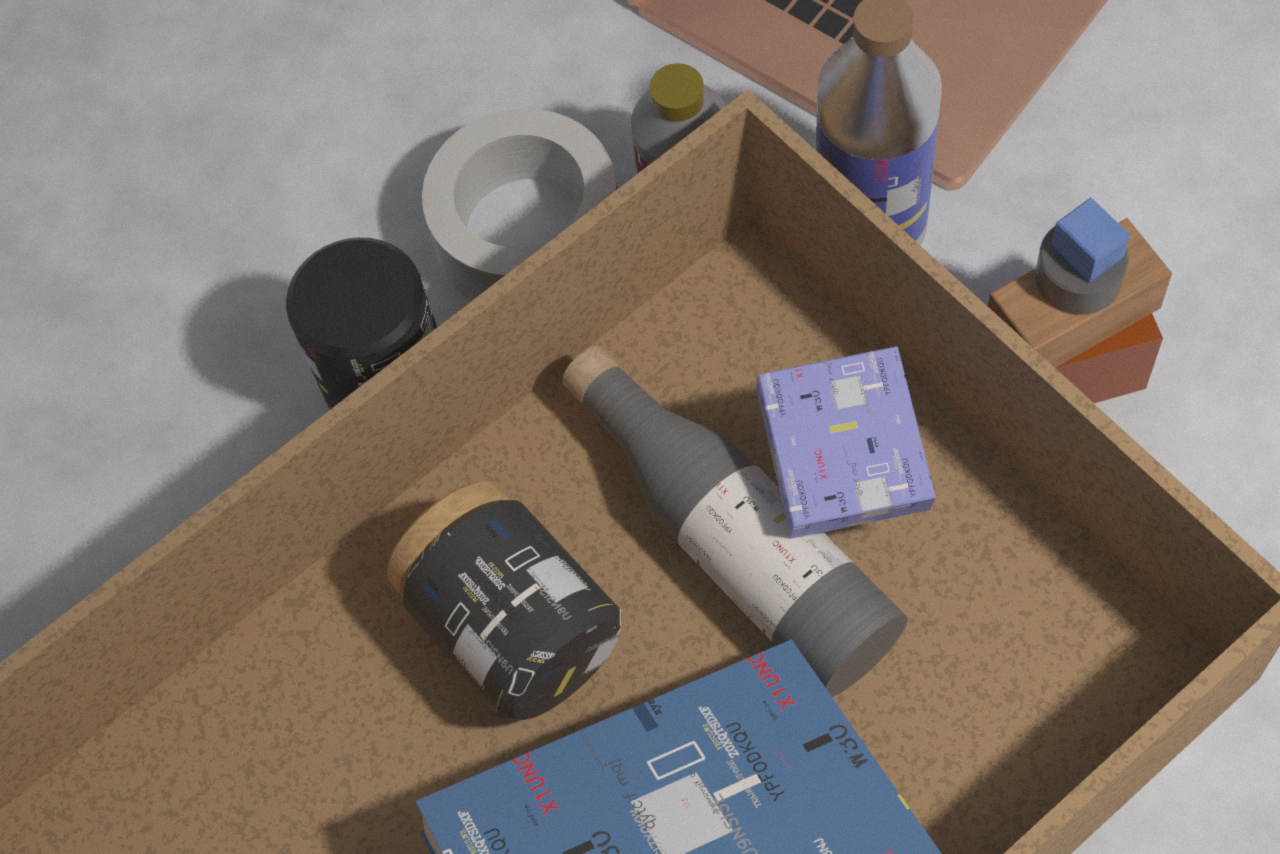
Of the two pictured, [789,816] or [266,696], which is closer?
[789,816]

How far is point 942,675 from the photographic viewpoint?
1118 mm

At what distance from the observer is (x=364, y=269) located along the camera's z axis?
1.126 m

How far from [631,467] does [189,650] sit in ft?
0.854

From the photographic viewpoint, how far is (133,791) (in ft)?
3.676

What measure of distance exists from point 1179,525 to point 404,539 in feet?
1.292

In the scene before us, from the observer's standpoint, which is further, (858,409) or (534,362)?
(534,362)

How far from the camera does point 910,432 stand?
108.0 centimetres

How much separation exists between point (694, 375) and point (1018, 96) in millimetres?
265

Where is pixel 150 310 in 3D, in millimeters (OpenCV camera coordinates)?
(-292, -69, 1251)

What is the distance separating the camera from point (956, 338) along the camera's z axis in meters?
1.115

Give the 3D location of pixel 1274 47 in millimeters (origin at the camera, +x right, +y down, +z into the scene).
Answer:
(386, -231, 1278)

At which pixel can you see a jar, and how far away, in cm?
(503, 600), 106.4 cm

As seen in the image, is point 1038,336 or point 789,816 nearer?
point 789,816

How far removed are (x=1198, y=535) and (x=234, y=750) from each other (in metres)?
0.516

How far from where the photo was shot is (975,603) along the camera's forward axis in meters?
1.134

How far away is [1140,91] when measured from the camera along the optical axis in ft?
4.169

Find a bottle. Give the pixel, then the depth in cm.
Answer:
[882,113], 109.4 cm

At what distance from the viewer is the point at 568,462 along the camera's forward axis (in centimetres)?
118.7
